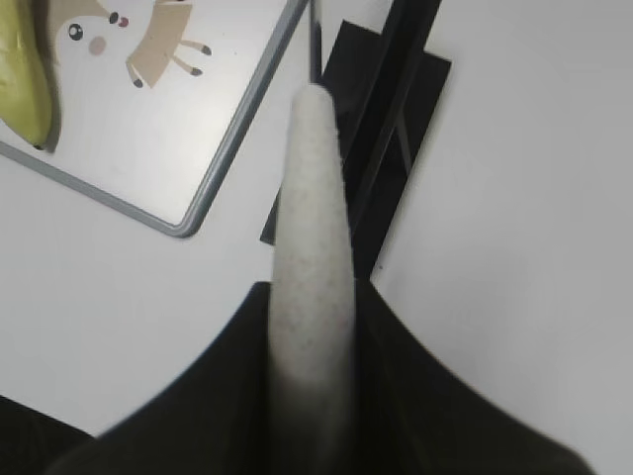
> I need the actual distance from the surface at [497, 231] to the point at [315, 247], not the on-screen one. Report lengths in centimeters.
approx. 25.7cm
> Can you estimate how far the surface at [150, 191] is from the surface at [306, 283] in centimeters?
approx. 25.2cm
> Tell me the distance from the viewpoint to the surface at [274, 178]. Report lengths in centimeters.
approx. 32.7cm
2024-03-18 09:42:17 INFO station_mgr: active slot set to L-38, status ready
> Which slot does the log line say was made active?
Slot L-38
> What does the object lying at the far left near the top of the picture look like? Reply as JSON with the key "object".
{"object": "banana"}
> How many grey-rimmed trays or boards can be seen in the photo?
There is one.
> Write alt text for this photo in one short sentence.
A long pale tapered object points up over a white surface, beside a black object and a tray with a cartoon animal on it.
